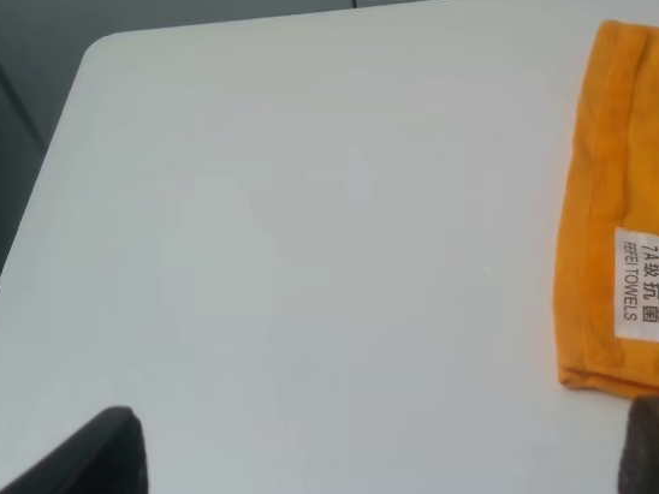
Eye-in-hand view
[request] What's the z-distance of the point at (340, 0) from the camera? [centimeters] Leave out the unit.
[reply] 76.6
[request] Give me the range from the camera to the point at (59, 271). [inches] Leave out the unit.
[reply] 20.2
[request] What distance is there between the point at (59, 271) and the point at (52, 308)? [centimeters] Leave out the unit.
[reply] 3.2
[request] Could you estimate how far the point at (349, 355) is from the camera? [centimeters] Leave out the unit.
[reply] 44.2
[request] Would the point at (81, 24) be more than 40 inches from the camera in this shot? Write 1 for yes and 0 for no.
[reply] 0
